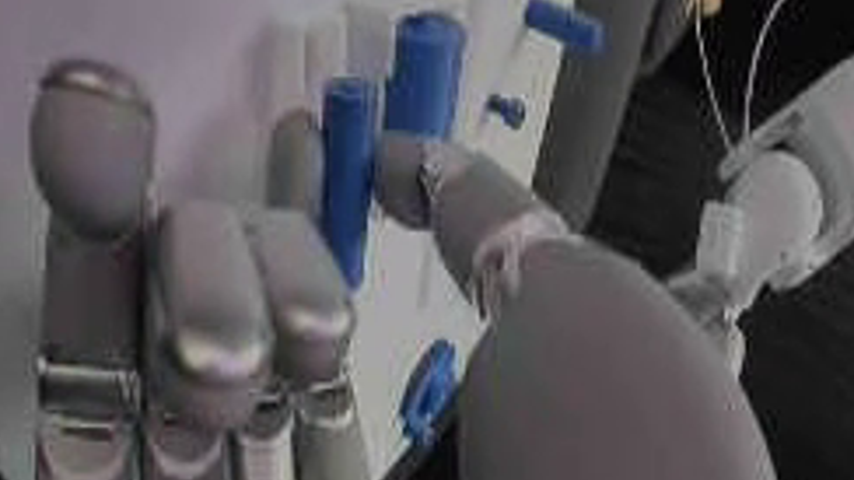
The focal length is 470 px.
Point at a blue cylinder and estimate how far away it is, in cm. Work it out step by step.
Pixel: (421, 96)
Edge pixels: (393, 68), (459, 80)
Apparent span = sqrt((459 - 393)^2 + (80 - 68)^2) = 67 px
Actual span: about 2.3 cm
Distance from the camera = focal length * actual span / apparent span = 470 * 2.3 / 67 = 16.1 cm
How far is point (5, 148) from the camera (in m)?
0.085
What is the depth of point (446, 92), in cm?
15.9
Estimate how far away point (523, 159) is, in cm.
35.3
